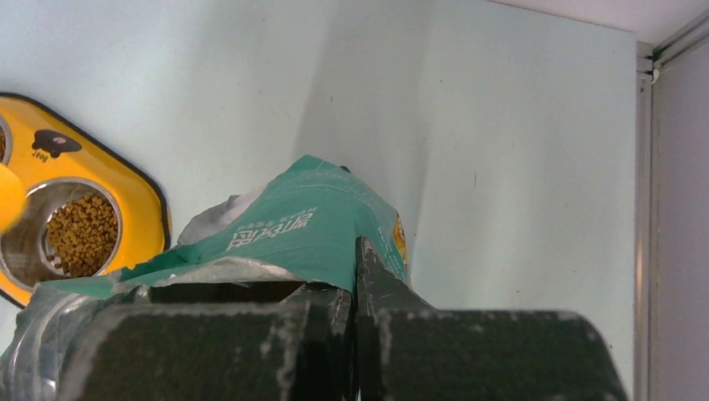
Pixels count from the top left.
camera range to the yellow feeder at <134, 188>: 0.464 meters
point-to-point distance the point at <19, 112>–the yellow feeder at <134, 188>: 0.180 meters
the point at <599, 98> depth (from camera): 0.571 meters
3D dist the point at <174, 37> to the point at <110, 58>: 0.096 meters
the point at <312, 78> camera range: 0.542 meters
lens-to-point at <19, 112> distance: 0.465 meters
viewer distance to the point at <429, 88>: 0.552 meters
